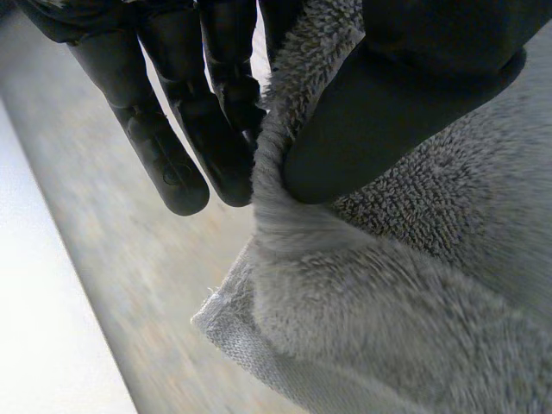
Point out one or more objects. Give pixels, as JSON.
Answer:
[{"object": "towel", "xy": [405, 311]}]

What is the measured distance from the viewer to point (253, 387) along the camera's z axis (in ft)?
1.65
